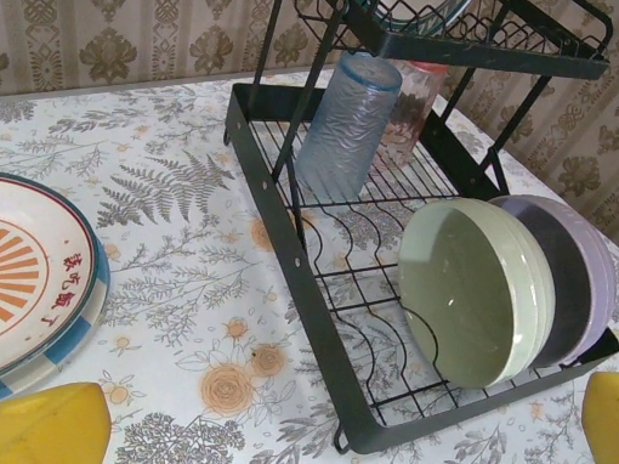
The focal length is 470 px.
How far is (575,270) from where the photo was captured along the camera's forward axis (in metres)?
0.356

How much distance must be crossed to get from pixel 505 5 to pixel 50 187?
1.663ft

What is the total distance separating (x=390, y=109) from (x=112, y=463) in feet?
1.228

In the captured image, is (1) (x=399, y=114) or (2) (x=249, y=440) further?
(1) (x=399, y=114)

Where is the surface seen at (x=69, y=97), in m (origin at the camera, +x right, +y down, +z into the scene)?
(-0.274, -0.154, 0.551)

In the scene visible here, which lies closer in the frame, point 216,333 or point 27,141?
point 216,333

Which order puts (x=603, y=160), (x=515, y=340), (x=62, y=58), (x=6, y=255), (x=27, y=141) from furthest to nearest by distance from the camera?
1. (x=603, y=160)
2. (x=62, y=58)
3. (x=27, y=141)
4. (x=6, y=255)
5. (x=515, y=340)

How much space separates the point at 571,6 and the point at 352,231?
0.511 m

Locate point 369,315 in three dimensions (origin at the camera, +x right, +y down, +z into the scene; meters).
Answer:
(0.059, 0.081, 0.460)

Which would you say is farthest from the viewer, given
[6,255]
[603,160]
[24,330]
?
[603,160]

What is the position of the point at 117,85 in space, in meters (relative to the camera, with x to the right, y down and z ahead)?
(-0.250, -0.190, 0.623)

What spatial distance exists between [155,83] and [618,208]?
71.3 cm

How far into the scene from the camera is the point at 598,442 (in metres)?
0.086

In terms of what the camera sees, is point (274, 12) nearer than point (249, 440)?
No

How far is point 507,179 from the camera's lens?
71.1 centimetres

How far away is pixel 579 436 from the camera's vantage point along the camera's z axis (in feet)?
1.422

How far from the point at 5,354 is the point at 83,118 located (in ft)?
0.977

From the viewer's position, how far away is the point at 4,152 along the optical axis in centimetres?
47.0

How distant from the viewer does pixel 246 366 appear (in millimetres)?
391

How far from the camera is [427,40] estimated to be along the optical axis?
1.026ft

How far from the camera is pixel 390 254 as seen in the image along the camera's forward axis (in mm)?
527

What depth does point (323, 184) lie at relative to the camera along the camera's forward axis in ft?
1.685

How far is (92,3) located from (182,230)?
289mm
